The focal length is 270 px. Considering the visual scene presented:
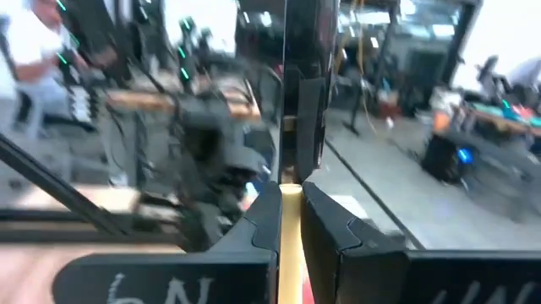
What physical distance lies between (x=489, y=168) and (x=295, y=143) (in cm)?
386.5

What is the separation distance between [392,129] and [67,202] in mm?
4904

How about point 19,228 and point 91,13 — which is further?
point 91,13

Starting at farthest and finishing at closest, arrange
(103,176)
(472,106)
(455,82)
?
(455,82) → (472,106) → (103,176)

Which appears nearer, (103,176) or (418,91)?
(103,176)

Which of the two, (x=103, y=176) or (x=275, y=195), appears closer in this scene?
(x=275, y=195)

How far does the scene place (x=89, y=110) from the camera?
1655 millimetres

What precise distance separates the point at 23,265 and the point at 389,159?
145.12 inches

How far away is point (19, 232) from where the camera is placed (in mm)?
455

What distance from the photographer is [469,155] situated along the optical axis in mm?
2931

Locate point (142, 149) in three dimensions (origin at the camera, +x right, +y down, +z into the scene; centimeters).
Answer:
(-66.6, -0.5, 145.8)

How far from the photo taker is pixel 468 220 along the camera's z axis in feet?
7.82

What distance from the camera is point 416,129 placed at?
4.81 m

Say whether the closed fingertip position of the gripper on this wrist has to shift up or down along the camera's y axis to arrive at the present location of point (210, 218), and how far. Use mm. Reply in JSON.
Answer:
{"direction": "down", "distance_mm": 54}

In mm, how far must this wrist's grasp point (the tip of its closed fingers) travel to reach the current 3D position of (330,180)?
2759

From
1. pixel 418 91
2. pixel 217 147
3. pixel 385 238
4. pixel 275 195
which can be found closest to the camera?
pixel 385 238

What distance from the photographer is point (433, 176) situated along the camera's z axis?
316.5 centimetres

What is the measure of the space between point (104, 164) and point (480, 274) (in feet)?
6.59

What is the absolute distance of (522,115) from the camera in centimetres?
262.2

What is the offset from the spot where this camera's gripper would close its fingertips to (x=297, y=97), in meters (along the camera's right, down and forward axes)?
(0.001, -0.038, -0.007)

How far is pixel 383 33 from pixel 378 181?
2765mm

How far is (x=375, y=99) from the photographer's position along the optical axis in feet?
15.47

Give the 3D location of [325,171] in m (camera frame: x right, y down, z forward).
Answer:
(0.634, 0.220, 2.981)

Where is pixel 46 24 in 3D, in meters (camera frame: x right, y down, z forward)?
(-1.298, -0.742, 1.599)

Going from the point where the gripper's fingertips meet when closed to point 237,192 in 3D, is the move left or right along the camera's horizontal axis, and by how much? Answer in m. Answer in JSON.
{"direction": "left", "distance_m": 0.046}

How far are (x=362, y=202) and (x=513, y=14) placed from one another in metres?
3.52

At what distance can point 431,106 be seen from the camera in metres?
4.78
